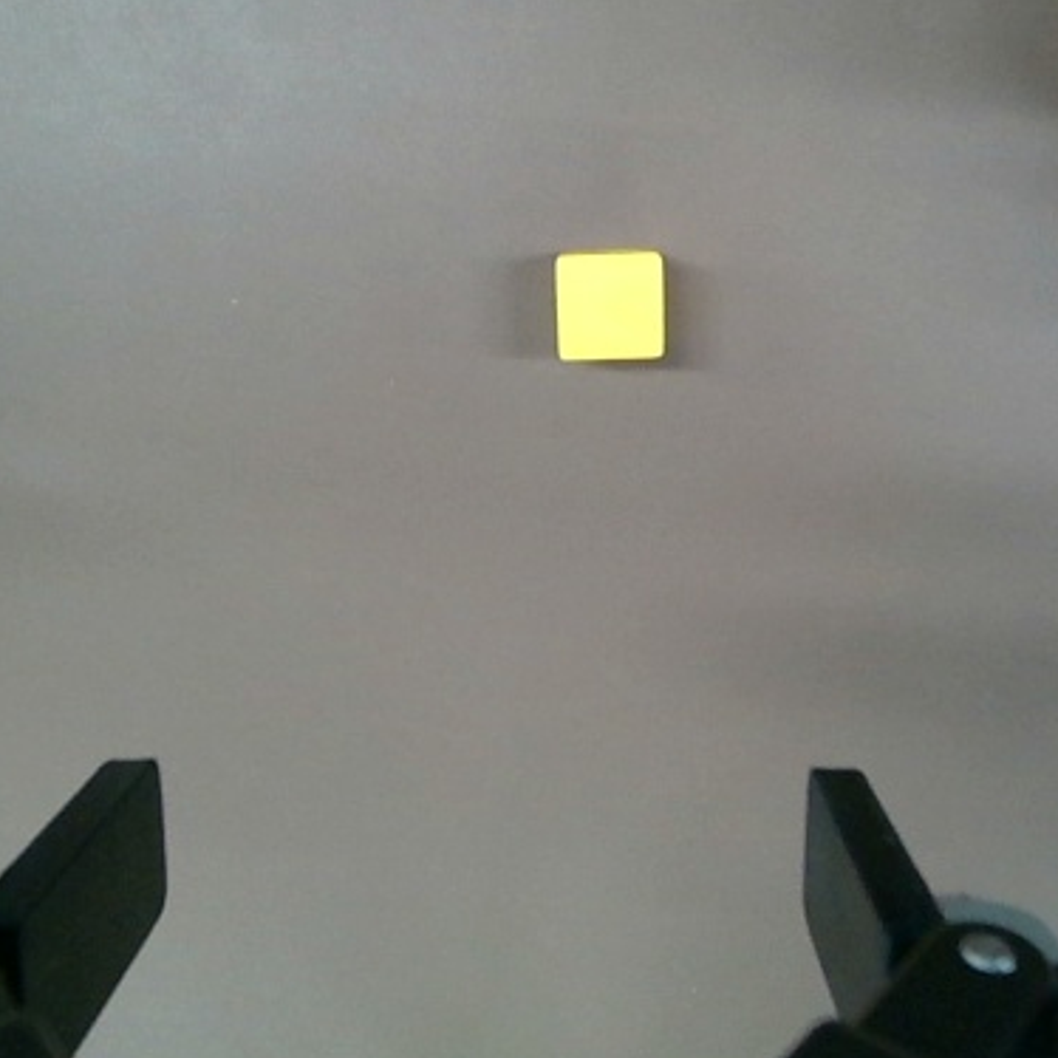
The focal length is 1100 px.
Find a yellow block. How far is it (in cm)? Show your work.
Location: (606, 292)
Endpoints: (609, 253), (609, 360)
Apparent size = 360 - 253 = 107 px
True size ≈ 5.1 cm
Distance from the camera = focal length · true size / apparent size = 1100 · 5.1 / 107 = 52.4 cm
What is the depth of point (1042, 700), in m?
0.589
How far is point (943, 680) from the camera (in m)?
0.589
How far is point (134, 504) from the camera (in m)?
0.593
